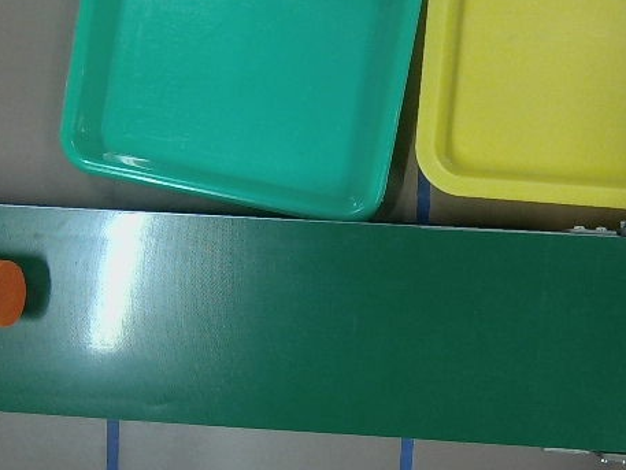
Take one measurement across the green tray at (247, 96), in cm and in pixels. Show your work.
Real size ≈ 25.3 cm
Edges: (73, 57), (401, 108)
Apparent size = √((401 - 73)² + (108 - 57)²) = 332 px
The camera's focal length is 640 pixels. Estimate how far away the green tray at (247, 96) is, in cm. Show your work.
Distance from the camera = focal length × real size / apparent size = 640 × 25.3 / 332 = 48.8 cm
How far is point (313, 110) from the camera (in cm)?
49.7
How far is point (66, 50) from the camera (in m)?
0.51
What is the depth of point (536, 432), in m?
0.44
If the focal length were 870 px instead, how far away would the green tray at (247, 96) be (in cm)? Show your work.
Distance from the camera = focal length × real size / apparent size = 870 × 25.3 / 332 = 66.3 cm
